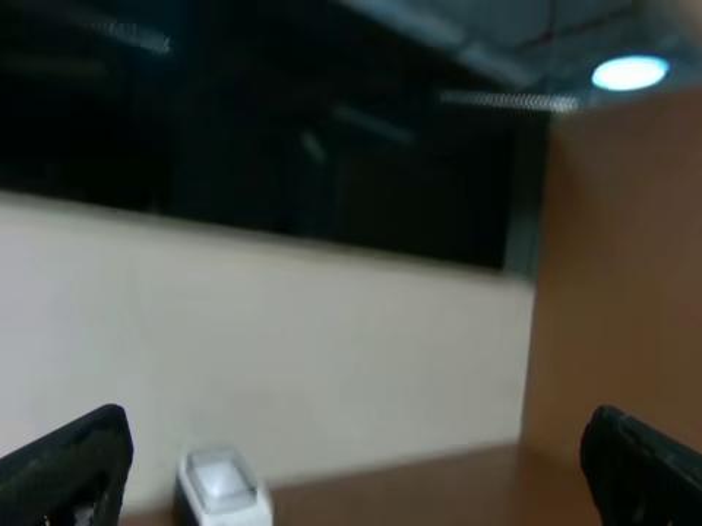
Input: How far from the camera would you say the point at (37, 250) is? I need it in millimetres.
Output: 539
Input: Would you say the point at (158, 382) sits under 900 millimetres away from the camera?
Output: yes
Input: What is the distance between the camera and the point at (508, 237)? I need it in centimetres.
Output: 103.2
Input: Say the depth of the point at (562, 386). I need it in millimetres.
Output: 995
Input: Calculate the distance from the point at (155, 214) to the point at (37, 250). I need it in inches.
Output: 5.5
